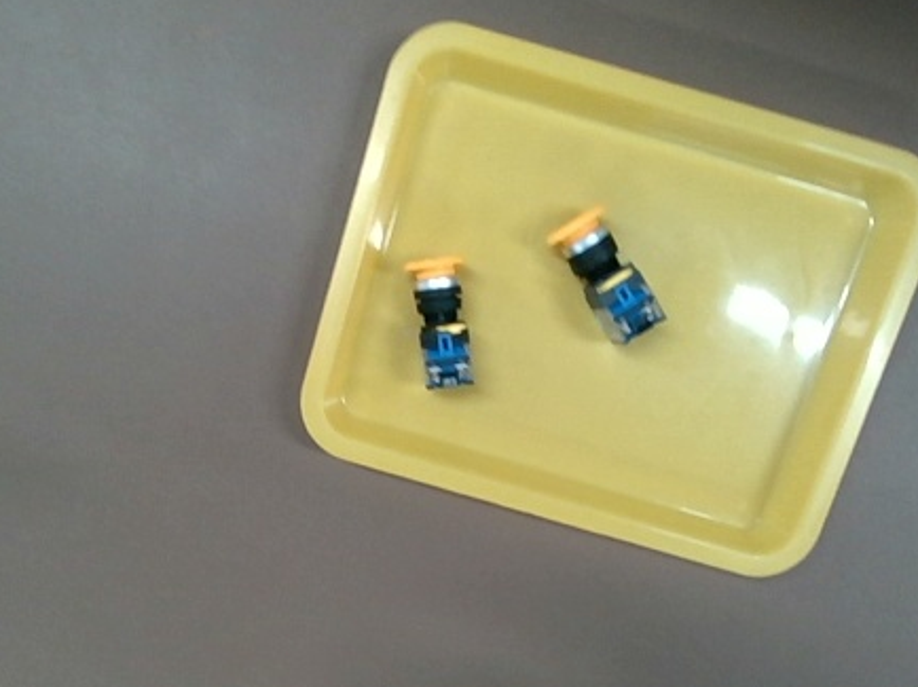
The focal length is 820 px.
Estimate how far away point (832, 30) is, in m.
0.481
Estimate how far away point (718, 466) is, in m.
0.526
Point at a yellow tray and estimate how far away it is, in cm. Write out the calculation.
Location: (699, 438)
Opposite edges: (348, 226), (879, 378)
Size in pixels = sqrt((879 - 348)**2 + (378 - 226)**2) = 552 px
Real size ~ 33.4 cm
Depth = focal length * real size / size in pixels = 820 * 33.4 / 552 = 49.6 cm
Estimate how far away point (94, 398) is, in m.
0.543
